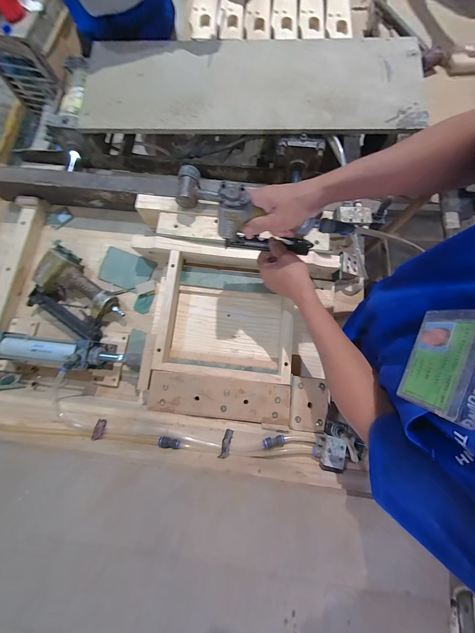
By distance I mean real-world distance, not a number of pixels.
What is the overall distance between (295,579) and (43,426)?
0.49 meters

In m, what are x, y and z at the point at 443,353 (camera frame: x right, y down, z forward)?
(0.202, 0.036, 0.226)

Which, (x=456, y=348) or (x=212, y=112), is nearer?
(x=456, y=348)

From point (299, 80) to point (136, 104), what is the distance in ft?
1.32

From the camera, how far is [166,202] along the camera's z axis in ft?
1.79

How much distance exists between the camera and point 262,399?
1.533 feet

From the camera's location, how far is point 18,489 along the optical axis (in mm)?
348

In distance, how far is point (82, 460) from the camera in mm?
363

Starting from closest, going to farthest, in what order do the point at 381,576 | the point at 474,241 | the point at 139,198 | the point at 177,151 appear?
the point at 474,241 → the point at 381,576 → the point at 139,198 → the point at 177,151

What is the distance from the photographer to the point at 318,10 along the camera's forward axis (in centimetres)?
64.3

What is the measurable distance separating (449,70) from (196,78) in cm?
78.0

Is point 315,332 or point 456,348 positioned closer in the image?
point 456,348

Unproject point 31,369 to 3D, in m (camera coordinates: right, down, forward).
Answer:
(-0.481, 0.124, 0.540)

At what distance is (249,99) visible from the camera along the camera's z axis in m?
0.56

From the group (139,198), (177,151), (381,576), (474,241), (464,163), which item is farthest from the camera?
(177,151)

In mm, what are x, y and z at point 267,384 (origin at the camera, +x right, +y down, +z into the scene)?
(61, 139, 471)

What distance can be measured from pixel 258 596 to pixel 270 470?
15.7 cm

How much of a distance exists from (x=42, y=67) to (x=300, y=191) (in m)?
1.87

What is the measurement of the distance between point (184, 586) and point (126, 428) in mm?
247

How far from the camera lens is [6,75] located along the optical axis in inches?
53.22

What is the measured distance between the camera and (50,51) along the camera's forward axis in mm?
1266

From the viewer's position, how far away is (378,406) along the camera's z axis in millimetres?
321
